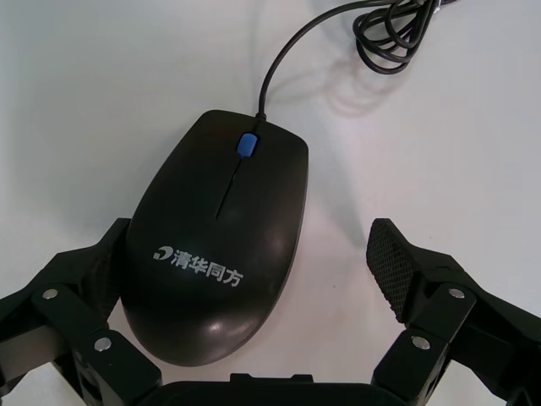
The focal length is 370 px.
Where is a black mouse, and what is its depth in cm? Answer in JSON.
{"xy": [214, 232], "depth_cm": 12.0}
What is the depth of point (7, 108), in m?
0.171
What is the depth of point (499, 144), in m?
0.188
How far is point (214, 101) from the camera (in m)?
0.183
